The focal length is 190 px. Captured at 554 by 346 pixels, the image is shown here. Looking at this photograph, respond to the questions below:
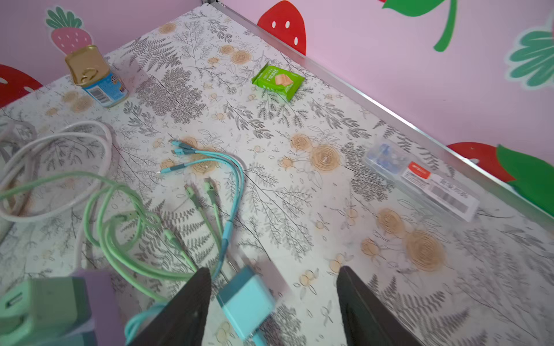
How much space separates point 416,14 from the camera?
22.9 centimetres

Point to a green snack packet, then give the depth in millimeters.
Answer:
[278,81], 323 millimeters

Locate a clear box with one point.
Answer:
[420, 179]

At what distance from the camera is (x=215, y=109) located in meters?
0.33

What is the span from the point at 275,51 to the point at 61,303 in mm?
436

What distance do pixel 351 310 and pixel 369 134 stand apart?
0.832ft

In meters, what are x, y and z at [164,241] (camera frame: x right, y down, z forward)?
(-0.133, 0.083, 0.238)

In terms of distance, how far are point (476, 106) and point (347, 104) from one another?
0.15 meters

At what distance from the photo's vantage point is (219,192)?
10.30 inches

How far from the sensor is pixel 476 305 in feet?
0.62

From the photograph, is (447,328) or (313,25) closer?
(447,328)

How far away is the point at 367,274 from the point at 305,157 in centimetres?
14.9

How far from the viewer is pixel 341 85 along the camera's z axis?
1.118ft

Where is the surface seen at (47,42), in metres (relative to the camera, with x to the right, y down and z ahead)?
(-0.470, -0.245, 0.402)

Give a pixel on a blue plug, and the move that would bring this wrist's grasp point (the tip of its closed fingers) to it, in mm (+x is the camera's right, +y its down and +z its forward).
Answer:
[245, 302], offset (-25, 66, 86)

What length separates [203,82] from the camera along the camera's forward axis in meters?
0.36

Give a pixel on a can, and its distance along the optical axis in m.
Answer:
(96, 76), 0.313 m

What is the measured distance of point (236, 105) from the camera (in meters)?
0.33

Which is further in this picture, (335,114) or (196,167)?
(335,114)

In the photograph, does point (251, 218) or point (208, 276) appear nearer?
point (208, 276)

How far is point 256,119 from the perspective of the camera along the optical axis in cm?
31.2
